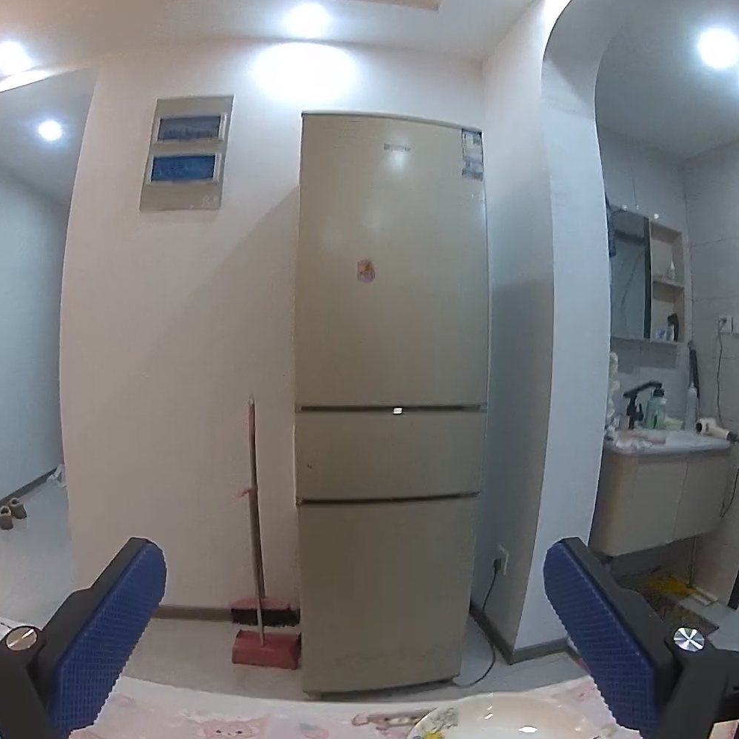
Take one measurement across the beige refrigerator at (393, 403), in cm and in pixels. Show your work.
Real span: about 51.2 cm
Endpoints: (295, 403), (486, 403)
Span in the image = 486 - 295 = 191 px
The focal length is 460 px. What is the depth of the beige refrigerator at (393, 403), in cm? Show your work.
Distance = focal length * real span / span in the image = 460 * 51.2 / 191 = 123.3 cm
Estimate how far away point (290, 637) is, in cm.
149.4
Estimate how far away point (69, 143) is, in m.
2.043
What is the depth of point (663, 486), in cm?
143.9
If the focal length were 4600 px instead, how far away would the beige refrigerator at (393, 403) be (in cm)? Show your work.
Distance = focal length * real span / span in the image = 4600 * 51.2 / 191 = 1233.1 cm
